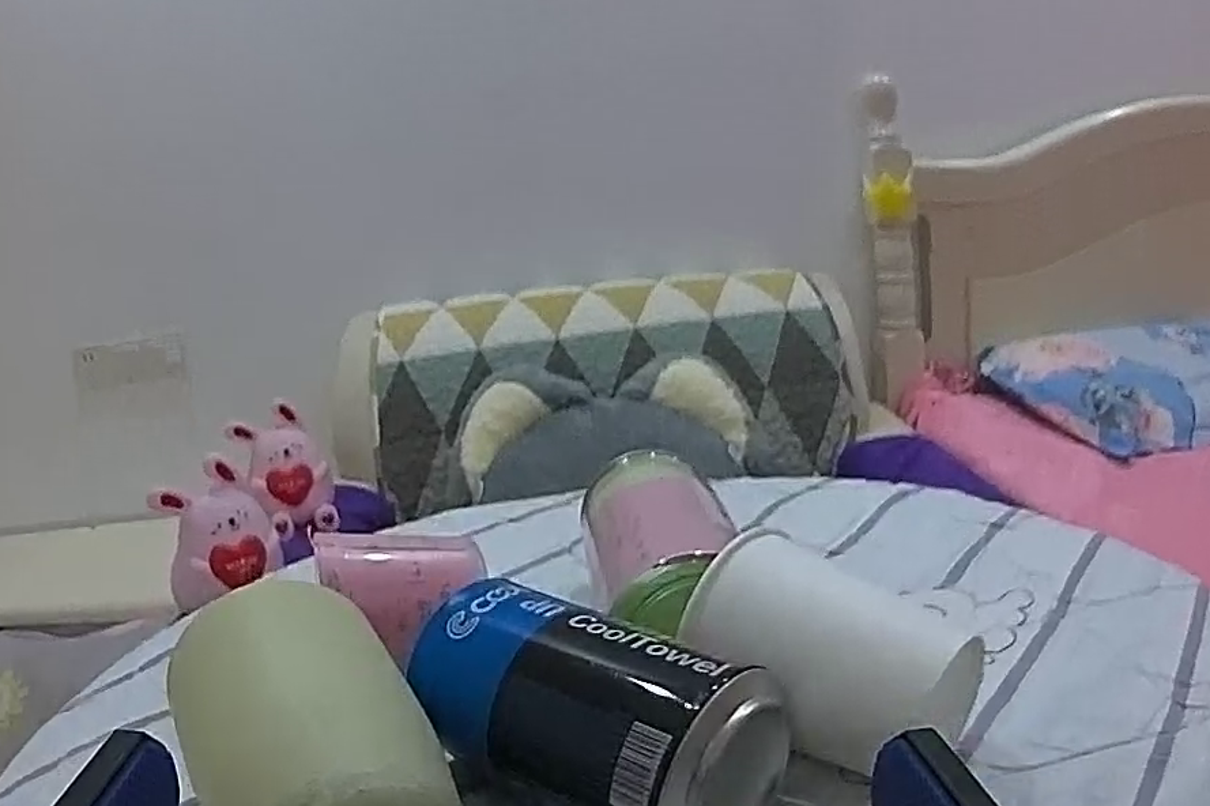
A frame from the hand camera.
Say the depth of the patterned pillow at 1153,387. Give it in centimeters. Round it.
92 cm
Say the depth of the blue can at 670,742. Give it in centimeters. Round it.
20 cm
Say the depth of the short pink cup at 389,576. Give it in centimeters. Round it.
33 cm
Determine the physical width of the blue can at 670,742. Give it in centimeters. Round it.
5 cm
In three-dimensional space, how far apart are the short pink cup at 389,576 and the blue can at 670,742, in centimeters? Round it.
15 cm
